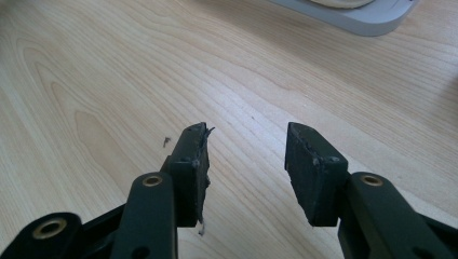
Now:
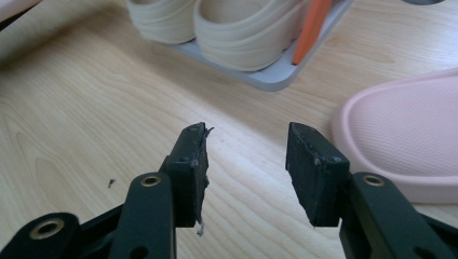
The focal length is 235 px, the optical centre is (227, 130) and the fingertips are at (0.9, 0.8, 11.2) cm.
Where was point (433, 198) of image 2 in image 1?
out of view
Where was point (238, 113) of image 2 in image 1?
[326, 63]
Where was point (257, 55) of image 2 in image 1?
out of view
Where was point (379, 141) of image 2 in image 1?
out of view
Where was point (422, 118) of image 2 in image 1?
out of view
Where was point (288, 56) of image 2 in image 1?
out of view
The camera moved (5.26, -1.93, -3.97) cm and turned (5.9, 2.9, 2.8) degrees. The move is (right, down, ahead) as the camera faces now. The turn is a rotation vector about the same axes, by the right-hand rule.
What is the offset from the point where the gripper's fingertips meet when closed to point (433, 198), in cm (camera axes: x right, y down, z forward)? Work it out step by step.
Same point in image 1: out of view, so can't triangulate
Depth by eye ≈ 14.6 cm
Right of the camera = (x − centre x) × depth ÷ focal length = (433 − 227) × 14.6 ÷ 235 = 12.8 cm
Down from the camera = (y − centre y) × depth ÷ focal length = (198 − 130) × 14.6 ÷ 235 = 4.2 cm
Offset = (right, down, depth) − fingertips = (12.8, 4.2, 14.6) − (0.9, 0.8, 11.2) = (11.9, 3.4, 3.4) cm
Is that point where the fingertips would close? no
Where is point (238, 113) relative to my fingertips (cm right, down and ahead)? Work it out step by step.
Same point in image 1: (326, 63)
Lens distortion: small
With the camera's turn undone = (326, 63) rotated by (-5.9, -2.9, -2.8) degrees = (307, 85)
Disparity in x = 307 − 238 = 69 px
Pixels from centre = 307 − 227 = 80 px
Depth = (focal length × move right − pixels from centre × move ahead) ÷ disparity = (235 × 5.26 − 80 × (-3.97)) ÷ 69 = (1236.1 − (-317.6)) ÷ 69 = 1553.7 ÷ 69 = 22.5 cm
Right of the camera = (x − centre x) × depth ÷ focal length = (238 − 227) × 22.5 ÷ 235 = 1.1 cm
Down from the camera = (y − centre y) × depth ÷ focal length = (113 − 130) × 22.5 ÷ 235 = -1.6 cm
Offset = (right, down, depth) − fingertips = (1.1, -1.6, 22.5) − (0.9, 0.8, 11.2) = (0.2, -2.4, 11.3) cm
Is that point where the fingertips would close? no
